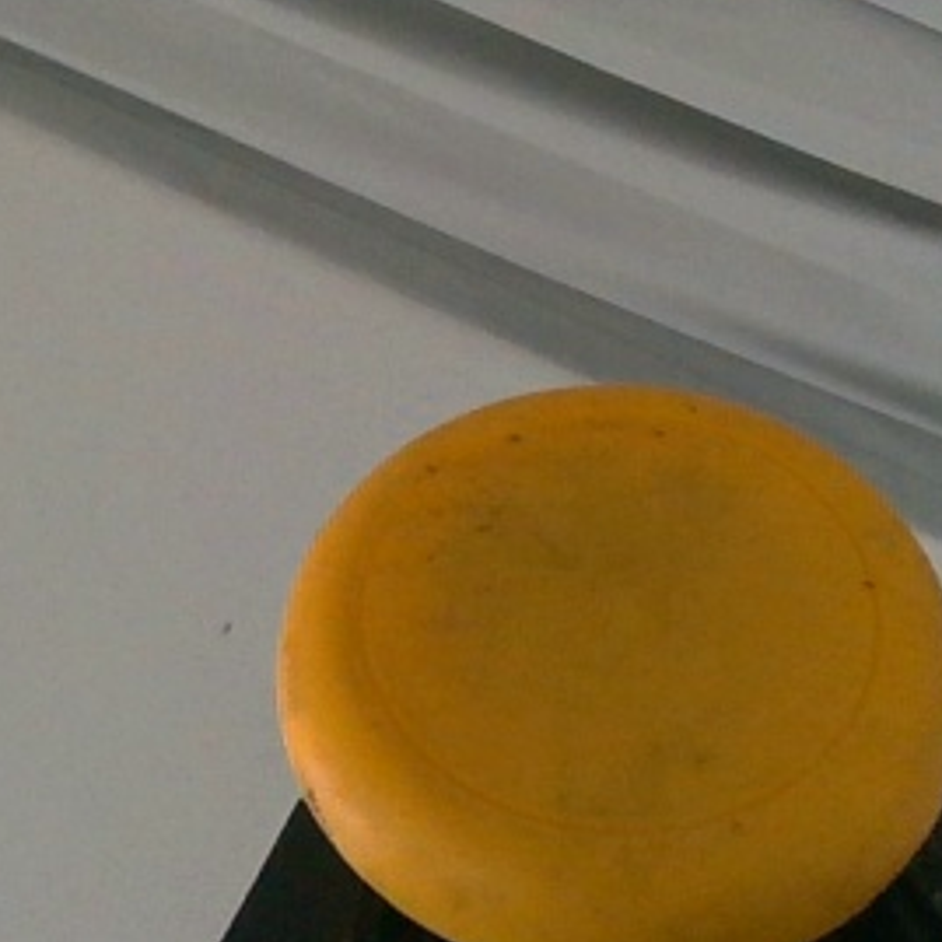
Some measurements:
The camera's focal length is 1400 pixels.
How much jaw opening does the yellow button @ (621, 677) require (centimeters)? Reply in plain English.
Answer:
The yellow button @ (621, 677): about 3.3 cm.
